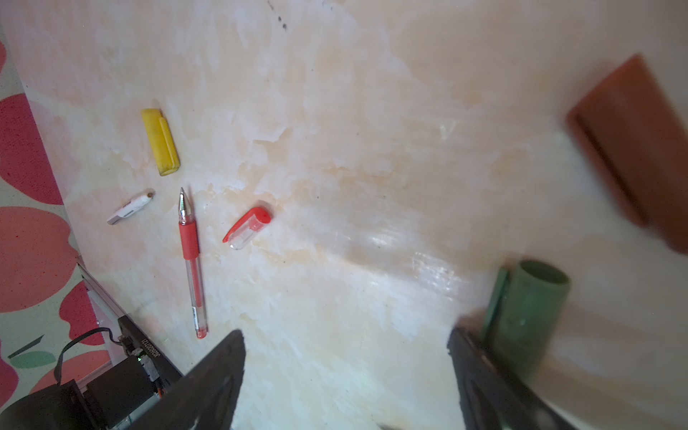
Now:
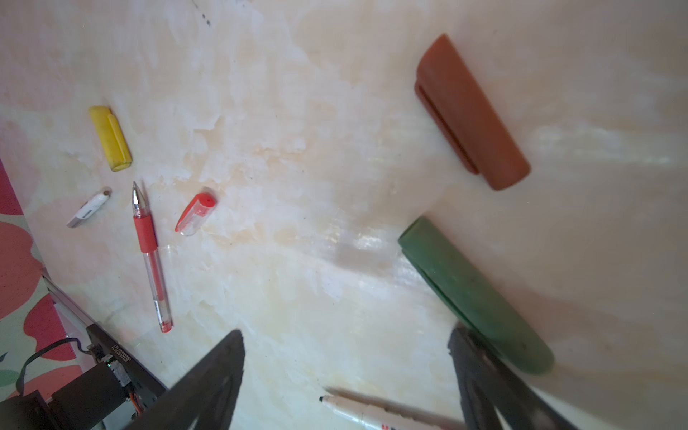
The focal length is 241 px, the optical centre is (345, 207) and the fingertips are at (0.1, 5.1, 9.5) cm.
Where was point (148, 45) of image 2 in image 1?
[210, 48]
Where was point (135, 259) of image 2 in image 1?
[174, 262]
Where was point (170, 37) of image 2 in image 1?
[236, 40]
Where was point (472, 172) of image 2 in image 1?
[636, 223]
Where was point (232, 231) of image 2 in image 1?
[287, 249]
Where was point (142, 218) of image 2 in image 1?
[187, 224]
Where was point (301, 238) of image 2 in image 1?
[371, 268]
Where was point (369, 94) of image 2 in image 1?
[489, 117]
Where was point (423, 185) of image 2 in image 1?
[551, 230]
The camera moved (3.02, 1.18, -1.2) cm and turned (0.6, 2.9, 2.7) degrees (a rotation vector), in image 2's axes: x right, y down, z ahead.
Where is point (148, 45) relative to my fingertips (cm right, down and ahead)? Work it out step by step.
Same point in image 1: (210, 48)
Lens distortion: small
With the camera's turn undone = (210, 48) rotated by (-0.6, -2.9, -2.7) degrees = (187, 54)
Disparity in x = 187 - 148 = 39 px
Pixels from centre = 187 - 345 = -158 px
Depth = (focal length × move right - pixels from centre × move ahead) / disparity = (241 × 3.02 - (-158) × (-1.2)) / 39 = (727.82 - 189.6) / 39 = 538.22 / 39 = 13.8 cm
Right of the camera ≈ -11.3 cm
Down from the camera ≈ -8.7 cm
From the fingertips = (right, down, depth) - fingertips = (-11.3, -8.7, 13.8) - (0.1, 5.1, 9.5) = (-11.4, -13.8, 4.3) cm
Is that point where the fingertips would close? no
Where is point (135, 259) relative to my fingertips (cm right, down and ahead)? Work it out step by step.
Same point in image 1: (174, 262)
Lens distortion: small
With the camera's turn undone = (174, 262) rotated by (-0.6, -2.9, -2.7) degrees = (157, 275)
Disparity in x = 157 - 135 = 22 px
Pixels from centre = 157 - 345 = -188 px
Depth = (focal length × move right - pixels from centre × move ahead) / disparity = (241 × 3.02 - (-188) × (-1.2)) / 22 = (727.82 - 225.6) / 22 = 502.22 / 22 = 22.8 cm
Right of the camera ≈ -19.9 cm
Down from the camera ≈ 4.6 cm
From the fingertips = (right, down, depth) - fingertips = (-19.9, 4.6, 22.8) - (0.1, 5.1, 9.5) = (-20.0, -0.5, 13.3) cm
Is that point where the fingertips would close? no
